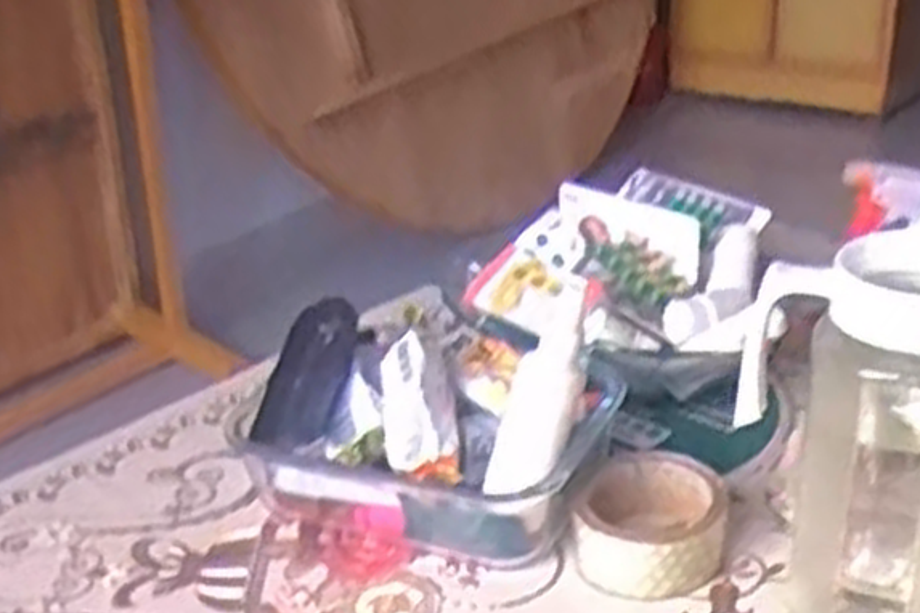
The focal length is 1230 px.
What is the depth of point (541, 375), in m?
0.654
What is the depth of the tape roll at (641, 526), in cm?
69.3
